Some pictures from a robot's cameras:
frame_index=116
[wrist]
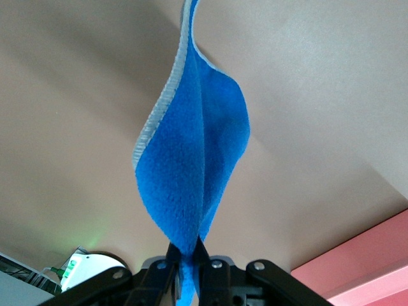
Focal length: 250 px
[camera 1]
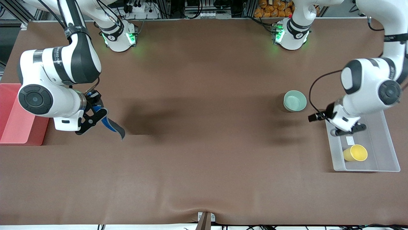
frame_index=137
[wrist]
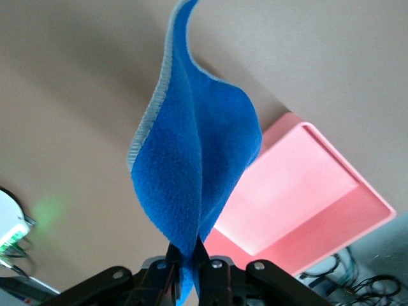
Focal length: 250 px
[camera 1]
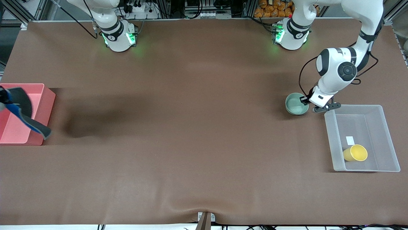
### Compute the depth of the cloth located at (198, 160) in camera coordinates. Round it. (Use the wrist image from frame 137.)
14 centimetres.

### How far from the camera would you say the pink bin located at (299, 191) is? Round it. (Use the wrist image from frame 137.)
52 centimetres.

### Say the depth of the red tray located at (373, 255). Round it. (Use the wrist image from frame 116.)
46 centimetres.

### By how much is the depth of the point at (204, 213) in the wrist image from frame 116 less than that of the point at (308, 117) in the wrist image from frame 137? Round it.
27 centimetres.

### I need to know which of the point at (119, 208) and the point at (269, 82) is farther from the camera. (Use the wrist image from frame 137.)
The point at (119, 208).

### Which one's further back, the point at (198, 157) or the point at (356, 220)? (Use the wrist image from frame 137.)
The point at (356, 220).

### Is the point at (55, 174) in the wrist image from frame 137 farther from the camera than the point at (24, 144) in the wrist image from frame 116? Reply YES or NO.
YES.

